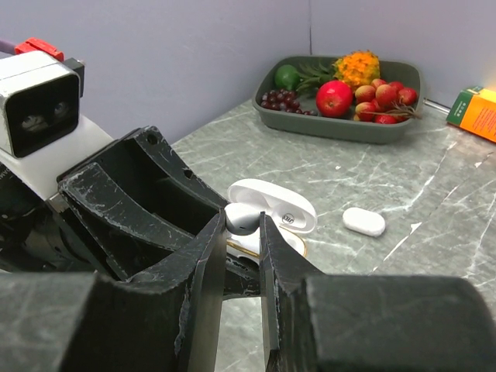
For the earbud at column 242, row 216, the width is 0.6 in.
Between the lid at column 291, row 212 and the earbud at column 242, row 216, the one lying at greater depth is the lid.
